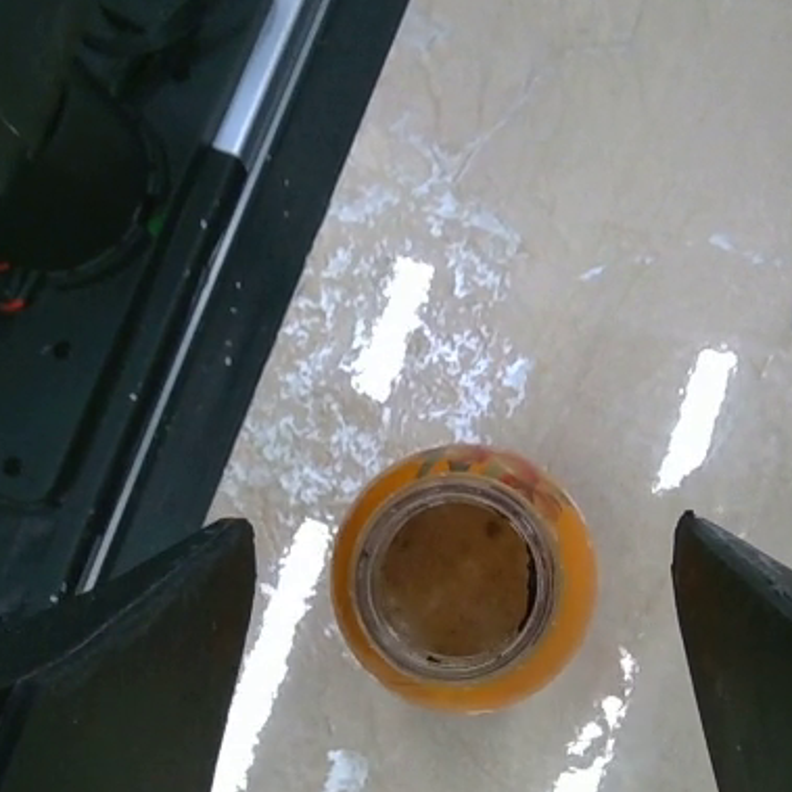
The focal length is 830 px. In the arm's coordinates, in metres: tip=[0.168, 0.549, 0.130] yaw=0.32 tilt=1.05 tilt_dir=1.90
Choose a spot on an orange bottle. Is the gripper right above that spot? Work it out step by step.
Orange bottle: pixel (462, 575)
Where the gripper would land: (461, 537)
Gap right in the picture ≈ 0.001 m
Gap up in the picture ≈ -0.008 m
Picture right, in the arm's axes = (cos(yaw), sin(yaw)) = (cos(0.32), sin(0.32)) = (0.949, 0.315)
Picture up, in the arm's axes = (-sin(yaw), cos(yaw)) = (-0.315, 0.949)
Move = gap right × picture right + gap up × picture up = 0.001 × (0.949, 0.315) + (-0.008) × (-0.315, 0.949) = (0.003, -0.007) m
Target = tip + move = (0.168, 0.549) + (0.003, -0.007) = (0.171, 0.542) m
Length of the move = √(0.003² + (-0.007)²) = 0.008 m
Lined up (within 0.02 m)? 0.008 < 0.02, so yes
